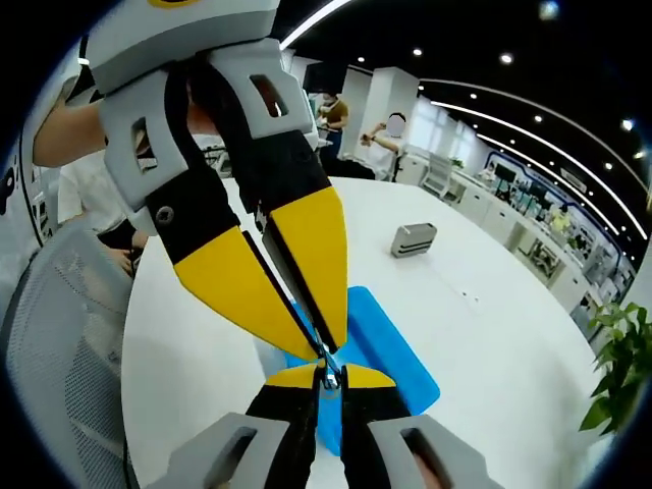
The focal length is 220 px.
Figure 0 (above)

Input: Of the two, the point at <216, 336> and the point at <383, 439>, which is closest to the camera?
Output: point at <383, 439>
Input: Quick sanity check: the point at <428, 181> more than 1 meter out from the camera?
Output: Yes
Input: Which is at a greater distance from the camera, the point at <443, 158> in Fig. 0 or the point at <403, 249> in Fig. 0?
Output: point at <443, 158> in Fig. 0
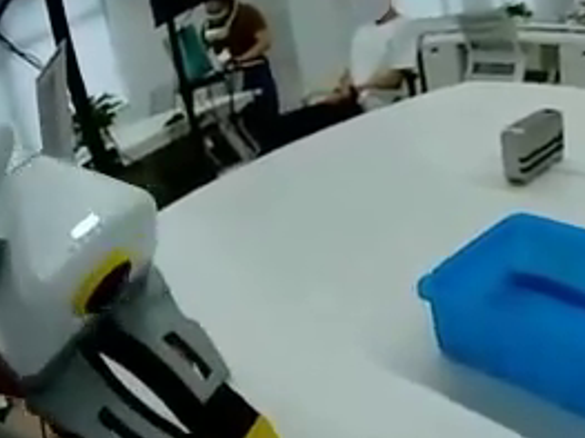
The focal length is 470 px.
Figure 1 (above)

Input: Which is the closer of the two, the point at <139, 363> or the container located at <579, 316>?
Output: point at <139, 363>
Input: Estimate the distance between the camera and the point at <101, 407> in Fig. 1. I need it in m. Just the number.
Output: 0.167
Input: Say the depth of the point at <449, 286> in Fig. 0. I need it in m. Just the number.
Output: 0.396
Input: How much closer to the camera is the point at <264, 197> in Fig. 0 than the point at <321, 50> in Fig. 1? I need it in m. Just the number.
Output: 3.648
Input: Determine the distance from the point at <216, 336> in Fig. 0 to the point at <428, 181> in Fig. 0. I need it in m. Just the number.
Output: 2.899
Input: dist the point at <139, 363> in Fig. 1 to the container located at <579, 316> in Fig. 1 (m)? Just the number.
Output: 0.273
